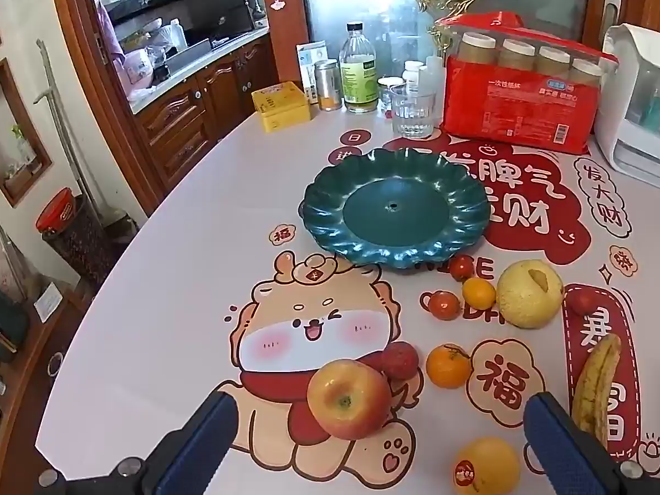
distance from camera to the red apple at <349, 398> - 9.9 in.
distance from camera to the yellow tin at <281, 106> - 23.1 in.
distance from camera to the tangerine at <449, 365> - 11.1 in.
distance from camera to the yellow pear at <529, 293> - 11.4 in.
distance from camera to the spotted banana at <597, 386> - 10.0 in.
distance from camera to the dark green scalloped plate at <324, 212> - 16.9 in.
